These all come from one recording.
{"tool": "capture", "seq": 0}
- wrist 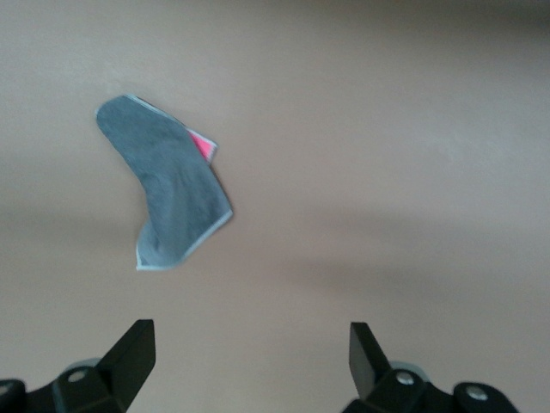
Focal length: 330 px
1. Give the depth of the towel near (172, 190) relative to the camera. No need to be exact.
~44 cm
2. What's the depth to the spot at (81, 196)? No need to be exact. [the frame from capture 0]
~48 cm
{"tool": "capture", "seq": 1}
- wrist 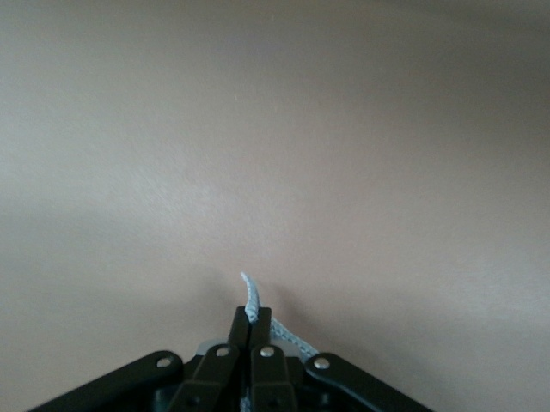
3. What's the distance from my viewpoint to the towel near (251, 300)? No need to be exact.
~16 cm
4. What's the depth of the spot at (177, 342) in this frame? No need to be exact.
~20 cm
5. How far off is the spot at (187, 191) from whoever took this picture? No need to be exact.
~21 cm
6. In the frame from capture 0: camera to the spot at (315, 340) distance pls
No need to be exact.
~54 cm
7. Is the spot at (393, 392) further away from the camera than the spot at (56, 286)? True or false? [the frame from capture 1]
false
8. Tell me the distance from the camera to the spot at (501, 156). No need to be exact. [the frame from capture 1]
~21 cm
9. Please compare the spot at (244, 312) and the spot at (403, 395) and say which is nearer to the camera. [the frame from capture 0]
the spot at (403, 395)
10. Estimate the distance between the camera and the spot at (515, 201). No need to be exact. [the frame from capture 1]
~20 cm
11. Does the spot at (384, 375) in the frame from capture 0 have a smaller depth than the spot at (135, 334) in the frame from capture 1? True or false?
true
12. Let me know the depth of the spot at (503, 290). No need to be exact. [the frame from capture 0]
~52 cm
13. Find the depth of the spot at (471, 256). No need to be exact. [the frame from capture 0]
~51 cm
